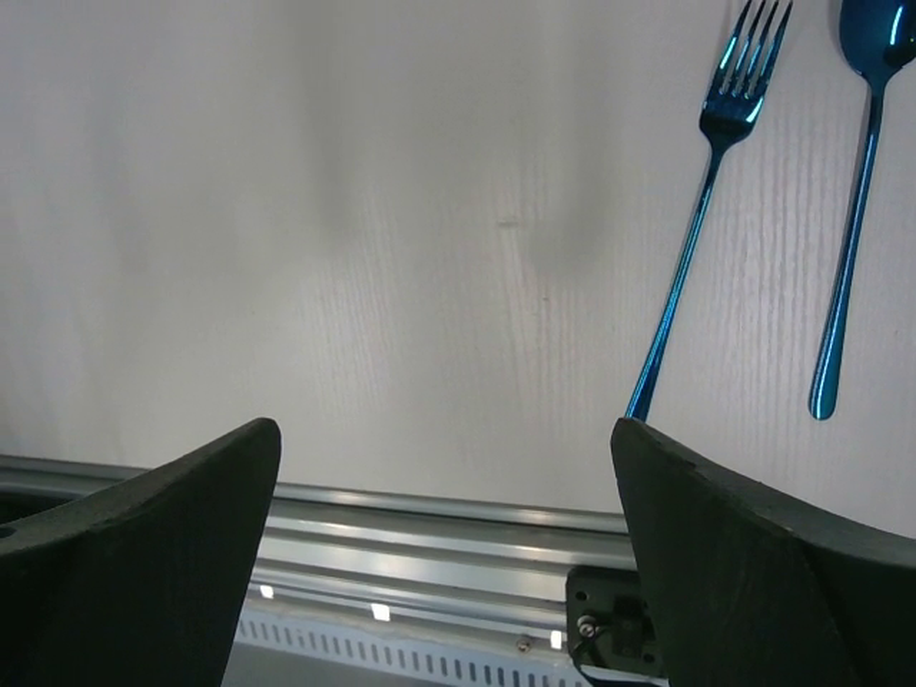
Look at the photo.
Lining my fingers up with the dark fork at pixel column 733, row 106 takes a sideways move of 12.9 cm right.
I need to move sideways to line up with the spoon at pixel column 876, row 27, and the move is 17.5 cm right.
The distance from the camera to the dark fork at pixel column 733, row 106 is 25.1 cm.
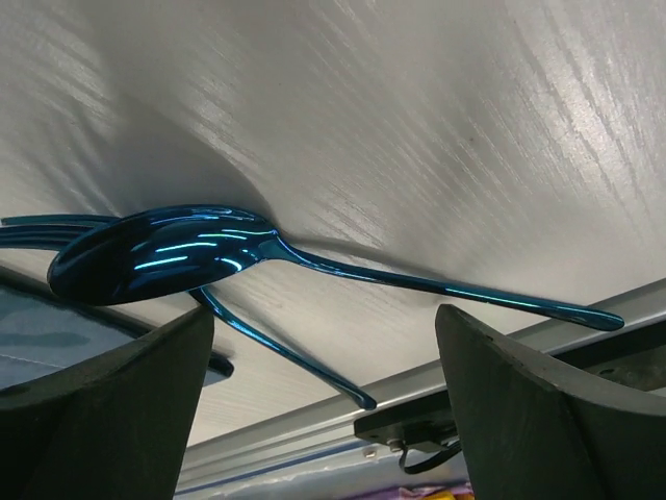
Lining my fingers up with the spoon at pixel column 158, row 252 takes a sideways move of 3.9 cm left.
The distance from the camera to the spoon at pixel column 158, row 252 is 9.9 cm.
